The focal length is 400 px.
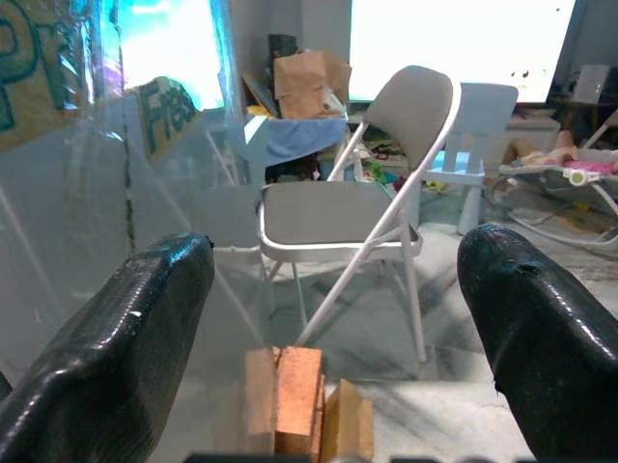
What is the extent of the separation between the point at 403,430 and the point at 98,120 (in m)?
0.918

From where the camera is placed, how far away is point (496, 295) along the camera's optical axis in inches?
3.23

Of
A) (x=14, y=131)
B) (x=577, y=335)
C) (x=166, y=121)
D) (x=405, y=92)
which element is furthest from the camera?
(x=405, y=92)

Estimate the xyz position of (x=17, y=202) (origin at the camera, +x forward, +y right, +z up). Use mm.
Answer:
(145, -109, 12)

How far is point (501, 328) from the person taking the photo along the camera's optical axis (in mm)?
79

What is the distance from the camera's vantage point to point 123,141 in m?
0.212

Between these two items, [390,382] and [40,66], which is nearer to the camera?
[40,66]

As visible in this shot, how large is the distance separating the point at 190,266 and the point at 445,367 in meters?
1.089

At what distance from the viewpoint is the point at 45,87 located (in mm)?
158

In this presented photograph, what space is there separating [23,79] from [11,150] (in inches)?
1.15

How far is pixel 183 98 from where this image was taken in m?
0.317

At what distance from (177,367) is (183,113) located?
0.917ft

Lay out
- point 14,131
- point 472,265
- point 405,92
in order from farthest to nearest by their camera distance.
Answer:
point 405,92 > point 14,131 > point 472,265

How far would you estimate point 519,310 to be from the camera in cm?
7.4

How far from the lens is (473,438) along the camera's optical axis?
87.8 centimetres

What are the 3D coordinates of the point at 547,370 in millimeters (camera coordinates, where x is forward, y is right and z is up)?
(67, 41, -23)

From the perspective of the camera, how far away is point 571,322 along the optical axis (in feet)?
0.208

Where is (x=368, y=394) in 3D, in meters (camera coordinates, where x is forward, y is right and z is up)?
(0.968, 0.139, -0.398)

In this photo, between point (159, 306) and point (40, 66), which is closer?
point (159, 306)

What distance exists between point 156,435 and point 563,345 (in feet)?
0.235

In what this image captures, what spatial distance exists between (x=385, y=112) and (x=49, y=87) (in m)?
0.925

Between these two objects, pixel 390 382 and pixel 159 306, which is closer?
pixel 159 306

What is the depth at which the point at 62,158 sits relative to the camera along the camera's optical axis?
0.544ft
